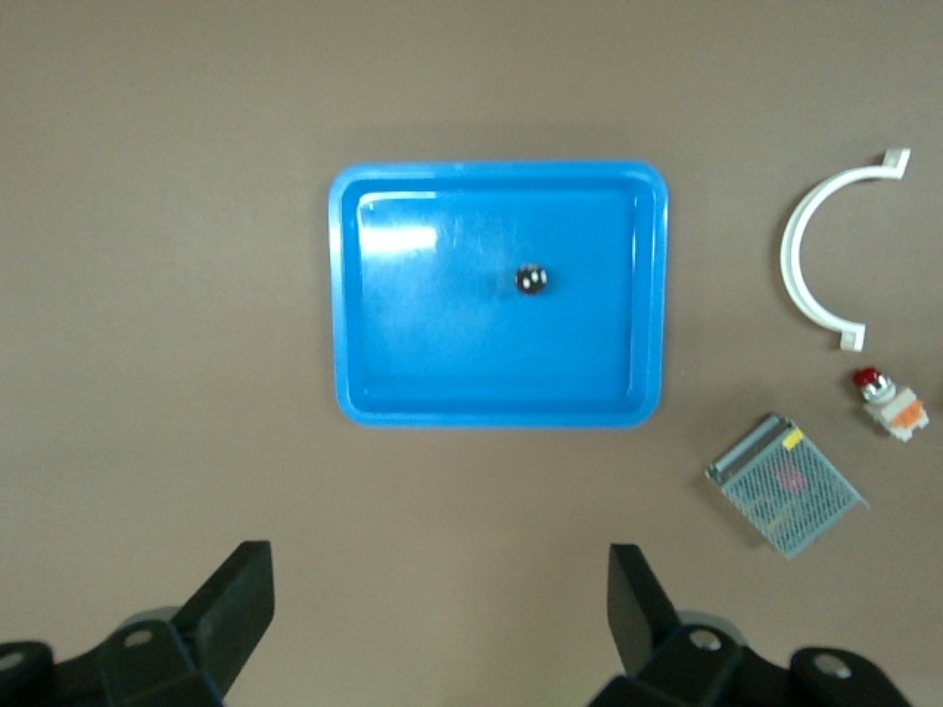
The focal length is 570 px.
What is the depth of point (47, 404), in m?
0.635
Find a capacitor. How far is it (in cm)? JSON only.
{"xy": [529, 277], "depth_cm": 54.7}
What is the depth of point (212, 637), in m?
0.117
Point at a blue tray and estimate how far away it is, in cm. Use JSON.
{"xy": [351, 296], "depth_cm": 59.4}
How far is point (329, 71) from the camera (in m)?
0.570
